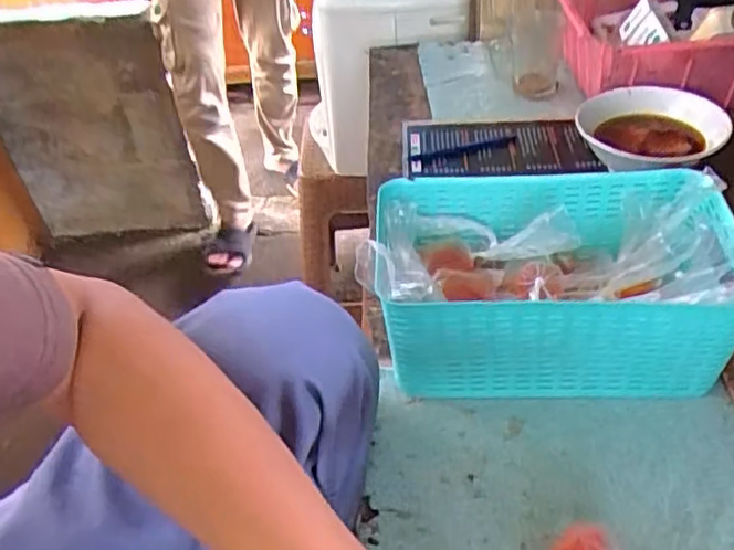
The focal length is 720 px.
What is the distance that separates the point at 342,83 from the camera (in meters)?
1.30

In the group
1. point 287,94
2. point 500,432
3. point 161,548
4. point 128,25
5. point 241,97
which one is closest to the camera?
point 161,548

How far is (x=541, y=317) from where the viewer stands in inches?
20.50

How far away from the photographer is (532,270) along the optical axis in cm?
59.8

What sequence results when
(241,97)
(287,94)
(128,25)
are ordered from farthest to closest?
(241,97) > (287,94) > (128,25)

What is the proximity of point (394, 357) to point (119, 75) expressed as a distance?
1.37 meters

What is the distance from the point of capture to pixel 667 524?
19.07 inches

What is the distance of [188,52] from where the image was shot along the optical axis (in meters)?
1.61

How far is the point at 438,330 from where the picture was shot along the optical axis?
0.54 metres

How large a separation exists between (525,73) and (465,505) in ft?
2.22

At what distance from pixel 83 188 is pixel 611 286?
1.70 meters

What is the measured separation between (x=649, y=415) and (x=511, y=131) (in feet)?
1.52

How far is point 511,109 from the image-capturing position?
0.98 m

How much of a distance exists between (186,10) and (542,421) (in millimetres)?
1255

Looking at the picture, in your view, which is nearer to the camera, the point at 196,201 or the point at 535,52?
the point at 535,52

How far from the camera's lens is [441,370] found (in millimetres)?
571

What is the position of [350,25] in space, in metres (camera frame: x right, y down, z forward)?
(-0.026, -0.403, 1.170)

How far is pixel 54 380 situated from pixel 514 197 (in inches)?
16.84

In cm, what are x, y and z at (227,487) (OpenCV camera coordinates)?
(-5.6, 8.5, 29.1)

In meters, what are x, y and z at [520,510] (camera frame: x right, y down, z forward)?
(0.108, 0.166, 0.505)

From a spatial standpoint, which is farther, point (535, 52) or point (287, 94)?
point (287, 94)

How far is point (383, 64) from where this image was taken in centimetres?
110.9

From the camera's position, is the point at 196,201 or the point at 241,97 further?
the point at 241,97
